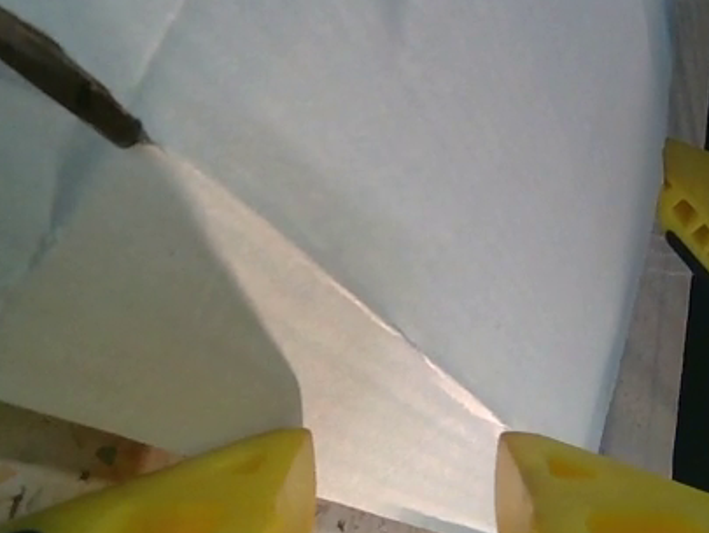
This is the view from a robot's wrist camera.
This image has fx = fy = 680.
> Out of the surface at [14, 432] and the surface at [228, 414], which is closer in?
The surface at [14, 432] is closest.
> For this image, is the camera closer to the surface at [6, 440] or not, when compared with the surface at [538, 412]? Return a boolean.
True
> From this vantage point, how far off is the surface at [58, 191] (centimetres)?
Approximately 7.0 cm.
